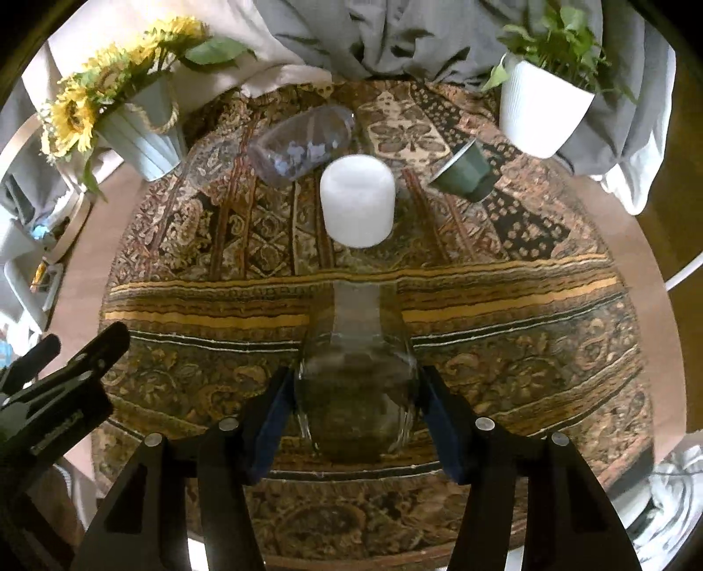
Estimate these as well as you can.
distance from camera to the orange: Not in frame
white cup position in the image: <357, 200>
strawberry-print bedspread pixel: Not found
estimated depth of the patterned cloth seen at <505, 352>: 0.19 m
